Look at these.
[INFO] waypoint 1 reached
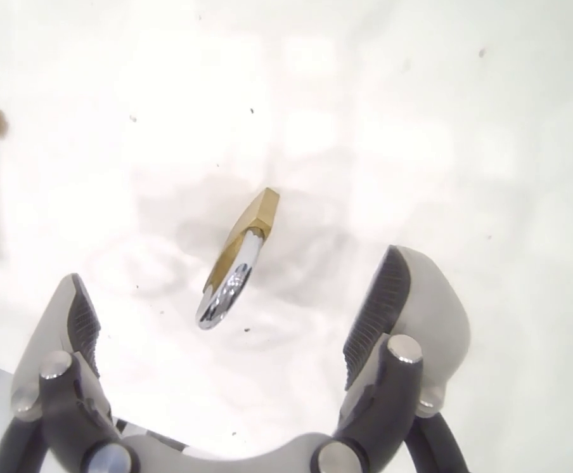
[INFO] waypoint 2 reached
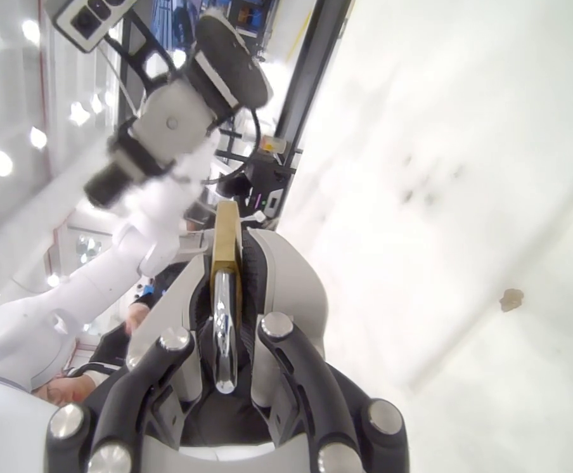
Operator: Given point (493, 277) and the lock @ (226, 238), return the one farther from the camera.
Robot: Point (493, 277)
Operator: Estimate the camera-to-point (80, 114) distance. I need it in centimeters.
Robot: 455.6 cm
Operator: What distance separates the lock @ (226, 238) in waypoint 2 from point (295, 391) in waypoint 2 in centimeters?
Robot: 5.5 cm
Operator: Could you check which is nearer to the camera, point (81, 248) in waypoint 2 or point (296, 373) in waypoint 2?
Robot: Point (296, 373) in waypoint 2
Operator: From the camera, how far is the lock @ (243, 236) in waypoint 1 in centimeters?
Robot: 10.9 cm
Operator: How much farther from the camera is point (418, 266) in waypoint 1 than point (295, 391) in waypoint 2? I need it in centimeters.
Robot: 2.9 cm
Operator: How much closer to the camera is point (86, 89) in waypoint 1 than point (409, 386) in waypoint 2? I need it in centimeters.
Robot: 11.2 cm
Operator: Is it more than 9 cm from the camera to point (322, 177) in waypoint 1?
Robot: Yes
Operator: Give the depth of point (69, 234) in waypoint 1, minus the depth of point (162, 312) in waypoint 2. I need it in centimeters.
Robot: 6.7 cm
